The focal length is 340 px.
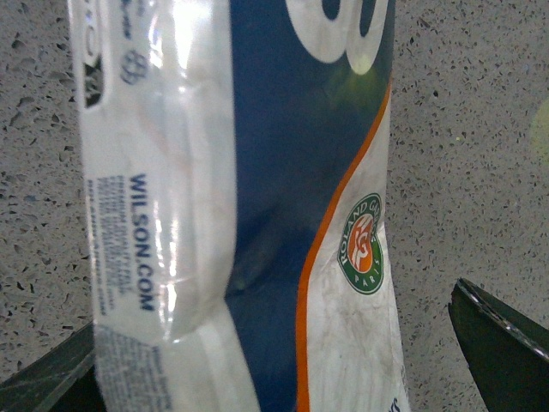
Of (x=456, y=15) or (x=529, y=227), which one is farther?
(x=529, y=227)

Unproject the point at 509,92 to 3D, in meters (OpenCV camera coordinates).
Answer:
(0.122, -0.062, 0.177)

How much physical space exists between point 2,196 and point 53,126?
26 mm

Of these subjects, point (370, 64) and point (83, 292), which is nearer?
point (370, 64)

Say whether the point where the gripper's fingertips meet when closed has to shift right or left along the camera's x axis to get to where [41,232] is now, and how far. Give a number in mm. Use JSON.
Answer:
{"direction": "left", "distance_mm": 81}

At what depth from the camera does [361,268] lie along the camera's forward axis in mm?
96

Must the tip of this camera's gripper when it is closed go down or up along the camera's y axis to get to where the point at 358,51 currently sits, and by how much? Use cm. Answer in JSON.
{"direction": "up", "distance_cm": 5.7}

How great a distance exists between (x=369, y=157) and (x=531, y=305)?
0.18m

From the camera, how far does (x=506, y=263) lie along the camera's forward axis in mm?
187

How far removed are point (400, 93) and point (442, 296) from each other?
0.332ft

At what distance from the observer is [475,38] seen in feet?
0.54

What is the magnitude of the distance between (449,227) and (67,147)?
166 millimetres

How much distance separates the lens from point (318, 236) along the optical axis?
7.9 centimetres

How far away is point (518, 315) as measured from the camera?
81 mm

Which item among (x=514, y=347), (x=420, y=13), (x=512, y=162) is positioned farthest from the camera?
(x=512, y=162)

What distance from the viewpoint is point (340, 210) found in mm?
85

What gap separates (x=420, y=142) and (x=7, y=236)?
0.16m

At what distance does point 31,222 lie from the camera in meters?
0.10

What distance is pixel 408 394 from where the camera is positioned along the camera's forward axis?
165mm

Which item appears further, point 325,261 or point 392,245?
point 392,245

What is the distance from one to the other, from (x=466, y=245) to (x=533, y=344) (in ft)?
0.37

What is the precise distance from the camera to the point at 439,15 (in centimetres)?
15.5

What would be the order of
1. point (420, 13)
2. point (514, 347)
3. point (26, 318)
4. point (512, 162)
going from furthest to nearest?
point (512, 162) → point (420, 13) → point (26, 318) → point (514, 347)

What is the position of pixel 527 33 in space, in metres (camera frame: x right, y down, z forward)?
(0.133, -0.093, 0.178)

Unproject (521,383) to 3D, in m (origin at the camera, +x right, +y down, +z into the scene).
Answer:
(0.055, 0.038, 0.075)

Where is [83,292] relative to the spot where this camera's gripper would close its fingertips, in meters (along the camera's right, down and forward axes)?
(-0.071, 0.004, 0.011)

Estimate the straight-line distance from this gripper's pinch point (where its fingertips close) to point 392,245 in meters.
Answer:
0.07
